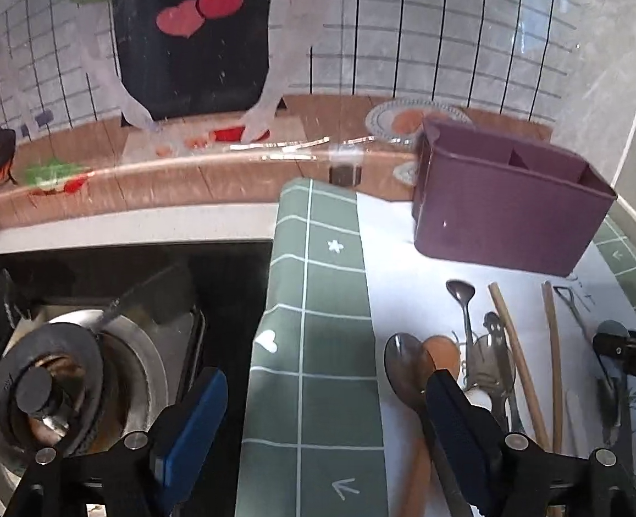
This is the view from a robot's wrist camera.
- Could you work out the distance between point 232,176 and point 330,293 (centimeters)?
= 18.0
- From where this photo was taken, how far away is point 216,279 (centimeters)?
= 27.0
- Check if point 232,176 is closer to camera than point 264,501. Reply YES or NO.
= NO
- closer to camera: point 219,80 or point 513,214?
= point 513,214
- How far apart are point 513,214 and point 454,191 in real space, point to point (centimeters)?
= 5.8
